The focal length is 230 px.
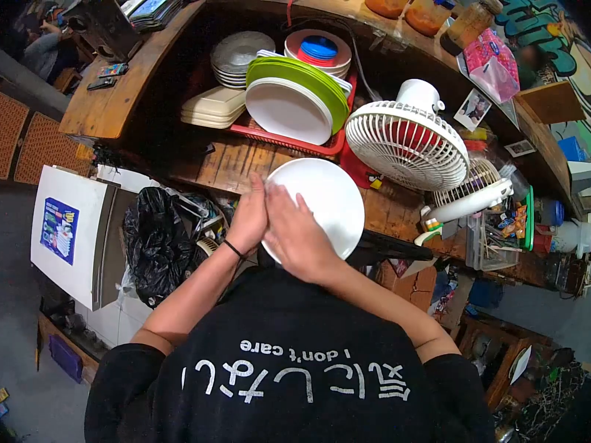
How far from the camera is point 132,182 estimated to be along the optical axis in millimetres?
1497

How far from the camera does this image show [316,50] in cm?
38.5

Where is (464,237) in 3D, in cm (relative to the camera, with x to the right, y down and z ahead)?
(56.7, 5.0, 60.9)

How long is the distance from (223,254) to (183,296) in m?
0.099

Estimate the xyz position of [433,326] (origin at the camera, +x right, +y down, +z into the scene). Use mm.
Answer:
(233, 175, 300)

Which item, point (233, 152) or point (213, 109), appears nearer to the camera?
point (213, 109)

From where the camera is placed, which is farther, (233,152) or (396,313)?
(233,152)

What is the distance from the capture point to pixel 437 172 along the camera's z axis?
280mm

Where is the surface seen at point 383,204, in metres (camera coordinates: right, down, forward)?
(0.238, -0.048, 0.581)

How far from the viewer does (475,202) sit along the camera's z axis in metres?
0.378

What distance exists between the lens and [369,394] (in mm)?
149

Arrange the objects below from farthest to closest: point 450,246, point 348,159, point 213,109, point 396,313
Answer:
point 450,246 > point 348,159 > point 213,109 > point 396,313

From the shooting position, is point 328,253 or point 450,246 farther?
point 450,246

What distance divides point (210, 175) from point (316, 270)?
0.365 m

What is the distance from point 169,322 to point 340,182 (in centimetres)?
39.6

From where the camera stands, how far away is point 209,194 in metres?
0.859

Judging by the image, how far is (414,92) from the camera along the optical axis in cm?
30.8

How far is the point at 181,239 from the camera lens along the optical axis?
0.639 metres

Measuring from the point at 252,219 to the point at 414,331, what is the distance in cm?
31.1

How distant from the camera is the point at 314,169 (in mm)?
418

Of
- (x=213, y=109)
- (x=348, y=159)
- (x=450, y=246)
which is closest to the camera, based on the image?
(x=213, y=109)

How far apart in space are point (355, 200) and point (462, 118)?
0.315 m

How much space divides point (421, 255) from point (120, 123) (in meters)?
0.753
